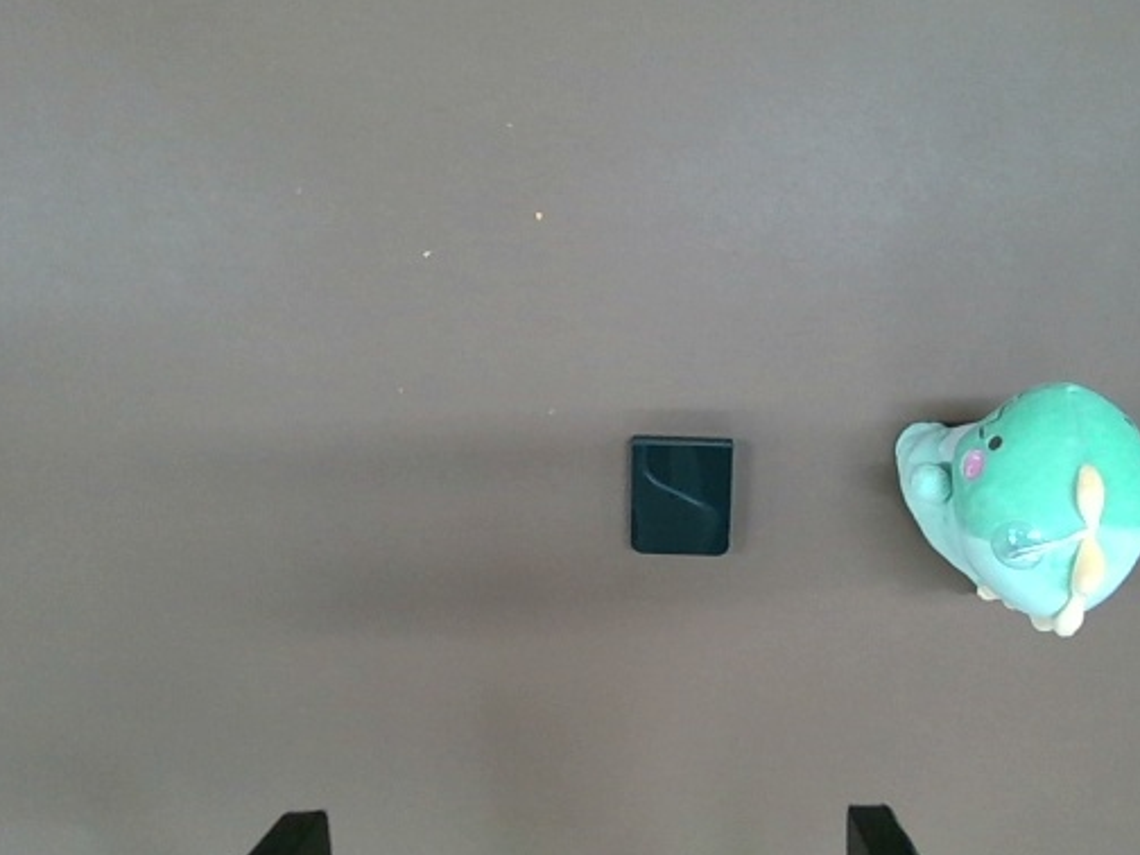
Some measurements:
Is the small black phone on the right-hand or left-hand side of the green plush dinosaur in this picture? left
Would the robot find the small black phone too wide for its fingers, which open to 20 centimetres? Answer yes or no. no
